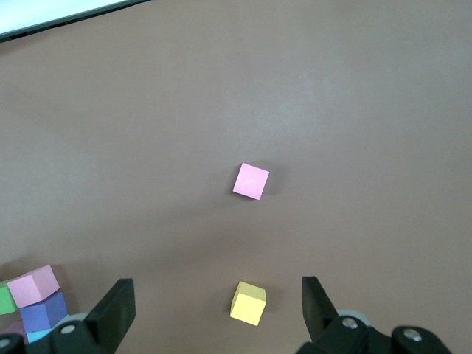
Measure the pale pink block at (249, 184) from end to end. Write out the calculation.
Actual size ≈ 6.1 cm
Endpoints: (246, 195), (255, 167)
Apparent size = √((255 - 246)² + (195 - 167)²) = 29 px
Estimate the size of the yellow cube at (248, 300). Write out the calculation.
Actual size ≈ 7.7 cm
Endpoints: (242, 320), (254, 286)
Apparent size = √((254 - 242)² + (320 - 286)²) = 36 px
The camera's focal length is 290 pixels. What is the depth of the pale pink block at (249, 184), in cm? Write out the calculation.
Depth = focal length × actual size / apparent size = 290 × 6.1 / 29 = 61.0 cm
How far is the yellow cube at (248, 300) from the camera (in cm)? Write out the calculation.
Depth = focal length × actual size / apparent size = 290 × 7.7 / 36 = 62.0 cm
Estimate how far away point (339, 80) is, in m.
0.623
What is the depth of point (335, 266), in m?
0.662
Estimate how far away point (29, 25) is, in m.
0.609
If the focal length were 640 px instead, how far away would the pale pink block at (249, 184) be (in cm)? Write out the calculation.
Depth = focal length × actual size / apparent size = 640 × 6.1 / 29 = 134.6 cm
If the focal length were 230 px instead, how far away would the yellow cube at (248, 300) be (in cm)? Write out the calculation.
Depth = focal length × actual size / apparent size = 230 × 7.7 / 36 = 49.2 cm
